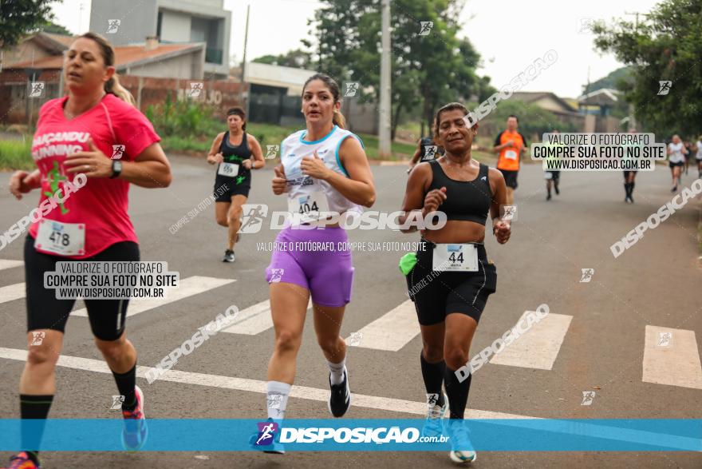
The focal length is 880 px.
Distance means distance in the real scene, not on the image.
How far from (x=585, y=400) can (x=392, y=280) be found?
519 cm

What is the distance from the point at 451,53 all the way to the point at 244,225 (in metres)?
33.2

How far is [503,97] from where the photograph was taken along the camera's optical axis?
1320 cm

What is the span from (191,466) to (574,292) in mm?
7522

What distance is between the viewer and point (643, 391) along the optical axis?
6.78m

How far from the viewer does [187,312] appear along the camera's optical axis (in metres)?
8.93

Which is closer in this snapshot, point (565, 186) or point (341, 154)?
point (341, 154)

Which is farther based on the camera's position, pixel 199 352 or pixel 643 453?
pixel 199 352

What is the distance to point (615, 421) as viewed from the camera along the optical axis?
5965 millimetres

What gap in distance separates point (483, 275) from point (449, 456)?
1.06 m

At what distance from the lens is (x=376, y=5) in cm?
4822

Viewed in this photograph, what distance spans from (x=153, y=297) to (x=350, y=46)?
4115cm

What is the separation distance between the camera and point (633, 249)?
50.9ft

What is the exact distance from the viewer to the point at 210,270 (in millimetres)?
11477

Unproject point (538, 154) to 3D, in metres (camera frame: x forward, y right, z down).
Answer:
(19.12, 4.07, -1.73)

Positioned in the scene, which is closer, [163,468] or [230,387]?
[163,468]

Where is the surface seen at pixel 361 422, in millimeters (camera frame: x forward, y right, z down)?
(5652, 69, 1199)

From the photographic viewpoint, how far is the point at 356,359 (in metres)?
7.40

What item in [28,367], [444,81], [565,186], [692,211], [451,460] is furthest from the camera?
[444,81]

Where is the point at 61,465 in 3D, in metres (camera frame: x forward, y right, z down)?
(4.54, -1.49, 1.18)

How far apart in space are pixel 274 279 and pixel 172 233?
30.8 feet

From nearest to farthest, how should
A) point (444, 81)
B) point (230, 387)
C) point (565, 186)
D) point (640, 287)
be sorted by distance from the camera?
point (230, 387) → point (640, 287) → point (565, 186) → point (444, 81)

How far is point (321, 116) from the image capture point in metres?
5.06
